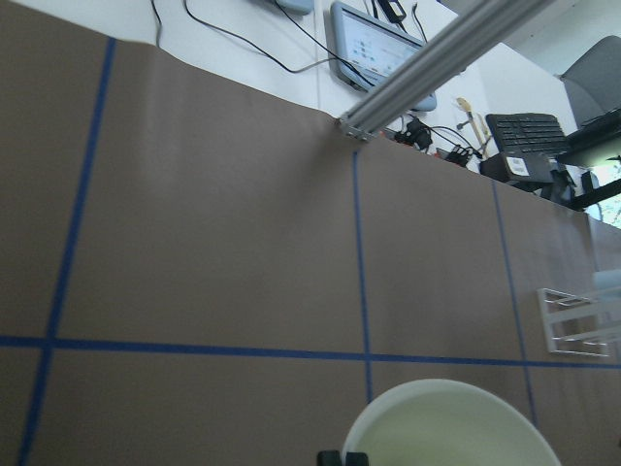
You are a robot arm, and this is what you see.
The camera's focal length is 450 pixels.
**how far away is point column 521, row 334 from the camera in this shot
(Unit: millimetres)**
about 861 millimeters

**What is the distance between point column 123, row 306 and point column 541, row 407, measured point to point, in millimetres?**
about 749 millimeters

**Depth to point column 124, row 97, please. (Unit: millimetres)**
about 541 millimeters

